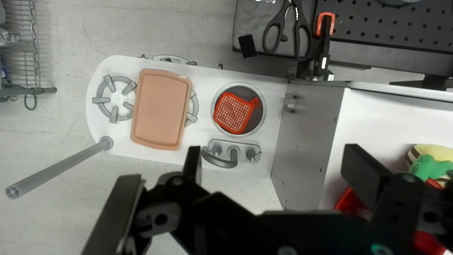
straight-line distance the red checked mitt near (233, 113) to the pink tray near (160, 109) = 21.7 centimetres
viewer distance to the faucet = 73.4 centimetres
measured depth of the pink tray = 75.8 centimetres
